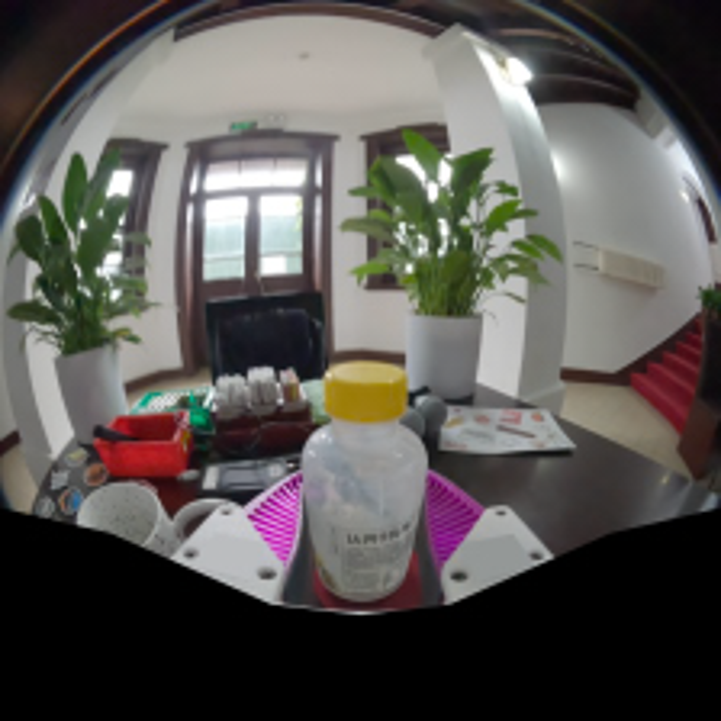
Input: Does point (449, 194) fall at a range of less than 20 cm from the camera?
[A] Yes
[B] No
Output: B
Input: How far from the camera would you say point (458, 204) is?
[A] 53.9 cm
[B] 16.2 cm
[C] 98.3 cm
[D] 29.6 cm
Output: A
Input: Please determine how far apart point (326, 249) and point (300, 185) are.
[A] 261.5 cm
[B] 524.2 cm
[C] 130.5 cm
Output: C
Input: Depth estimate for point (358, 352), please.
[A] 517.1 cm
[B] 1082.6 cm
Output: A
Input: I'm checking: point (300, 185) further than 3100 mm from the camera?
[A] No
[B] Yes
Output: B
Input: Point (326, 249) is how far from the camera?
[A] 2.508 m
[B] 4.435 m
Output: B
